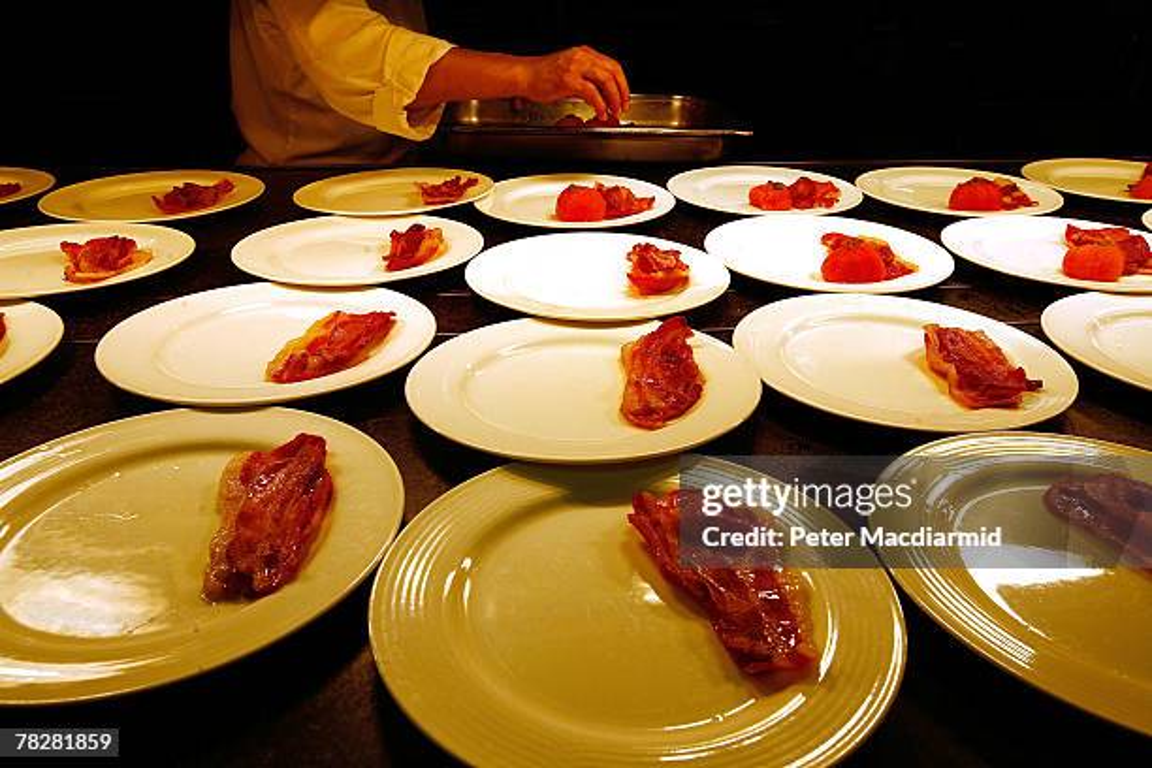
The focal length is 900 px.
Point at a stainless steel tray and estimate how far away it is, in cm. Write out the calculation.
Position in the image: (592, 144)
Edges: (441, 125), (750, 132)
Size in the image = √((750 - 441)² + (132 - 125)²) = 309 px
True size ≈ 44.8 cm
Depth = focal length × true size / size in the image = 900 × 44.8 / 309 = 130.5 cm
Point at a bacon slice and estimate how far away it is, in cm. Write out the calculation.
Position in the image: (733, 593)
Edges: (633, 505), (812, 663)
Size in the image = √((812 - 633)² + (663 - 505)²) = 239 px
True size ≈ 14.0 cm
Depth = focal length × true size / size in the image = 900 × 14.0 / 239 = 52.7 cm
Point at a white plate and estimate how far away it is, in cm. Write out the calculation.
Position in the image: (567, 392)
Edges: (405, 388), (759, 400)
Size in the image = √((759 - 405)² + (400 - 388)²) = 354 px
True size ≈ 27.9 cm
Depth = focal length × true size / size in the image = 900 × 27.9 / 354 = 70.9 cm
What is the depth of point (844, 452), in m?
0.678
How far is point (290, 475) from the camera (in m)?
0.595
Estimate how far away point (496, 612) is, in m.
0.546
